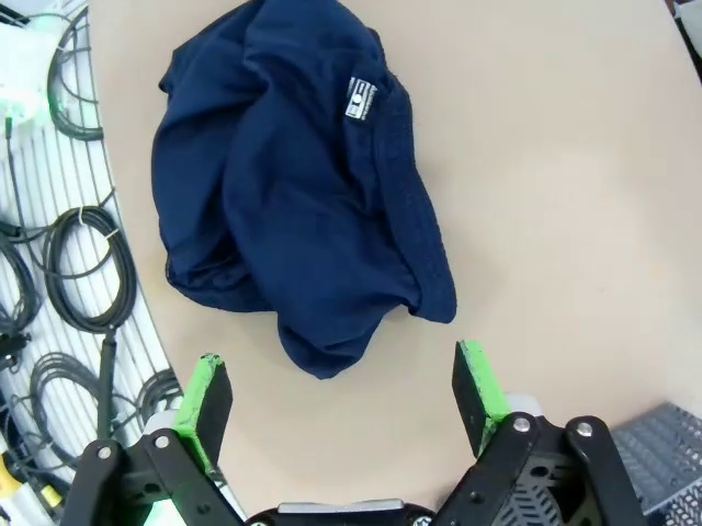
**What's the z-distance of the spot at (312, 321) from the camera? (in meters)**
0.245 m

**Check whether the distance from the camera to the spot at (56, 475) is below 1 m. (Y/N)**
Y

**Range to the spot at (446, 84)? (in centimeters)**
28.8 cm

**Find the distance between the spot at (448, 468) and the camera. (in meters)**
0.334 m

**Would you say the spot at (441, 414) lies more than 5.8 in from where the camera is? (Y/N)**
Y

